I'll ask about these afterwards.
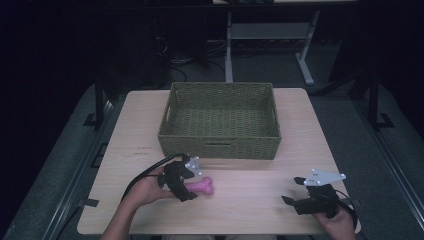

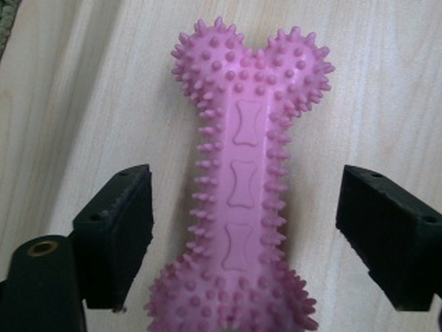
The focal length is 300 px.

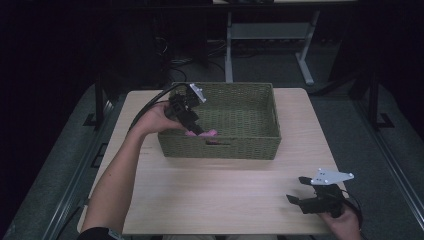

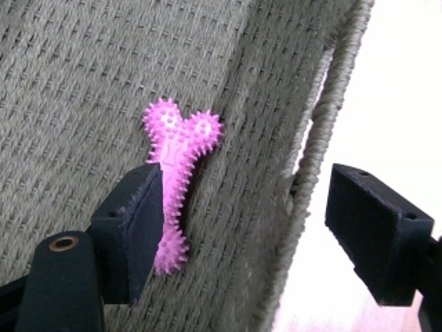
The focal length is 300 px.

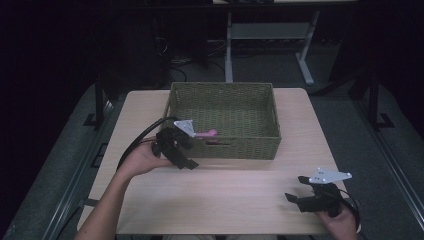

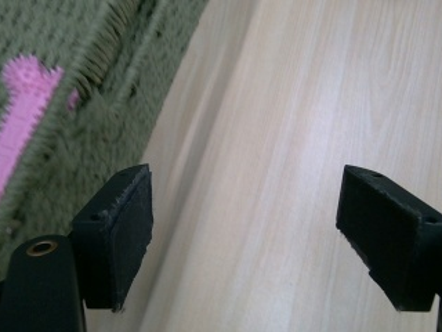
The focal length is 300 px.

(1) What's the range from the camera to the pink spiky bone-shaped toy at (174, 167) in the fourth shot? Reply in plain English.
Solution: The pink spiky bone-shaped toy at (174, 167) in the fourth shot has a depth from the camera of 203 mm.
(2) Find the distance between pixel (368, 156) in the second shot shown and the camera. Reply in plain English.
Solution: The camera sees pixel (368, 156) in the second shot shown at a depth of 130 mm.
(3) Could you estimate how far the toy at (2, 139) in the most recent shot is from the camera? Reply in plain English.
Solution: The distance between the camera and the toy at (2, 139) in the most recent shot comes out to 188 mm.
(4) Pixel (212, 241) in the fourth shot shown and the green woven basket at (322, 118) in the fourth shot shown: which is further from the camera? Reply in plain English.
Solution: Of pixel (212, 241) in the fourth shot shown and the green woven basket at (322, 118) in the fourth shot shown, the more distant from the viewpoint is pixel (212, 241) in the fourth shot shown.
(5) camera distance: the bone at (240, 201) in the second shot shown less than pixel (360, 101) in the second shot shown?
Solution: Yes
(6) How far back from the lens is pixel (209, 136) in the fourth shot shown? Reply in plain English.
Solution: As far as I can tell, pixel (209, 136) in the fourth shot shown is 208 mm from the camera.
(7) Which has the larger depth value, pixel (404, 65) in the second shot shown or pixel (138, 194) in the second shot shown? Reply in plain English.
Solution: Of pixel (404, 65) in the second shot shown and pixel (138, 194) in the second shot shown, the one farther from the camera is pixel (404, 65) in the second shot shown.
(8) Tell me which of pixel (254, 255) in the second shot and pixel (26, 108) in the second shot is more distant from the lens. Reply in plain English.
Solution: Out of pixel (254, 255) in the second shot and pixel (26, 108) in the second shot, the one further from the camera is pixel (26, 108) in the second shot.
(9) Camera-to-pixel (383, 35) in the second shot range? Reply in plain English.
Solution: Pixel (383, 35) in the second shot sits 134 mm from the camera.
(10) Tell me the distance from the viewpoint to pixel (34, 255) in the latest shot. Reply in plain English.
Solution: Pixel (34, 255) in the latest shot lies at roughly 64 mm from the camera.
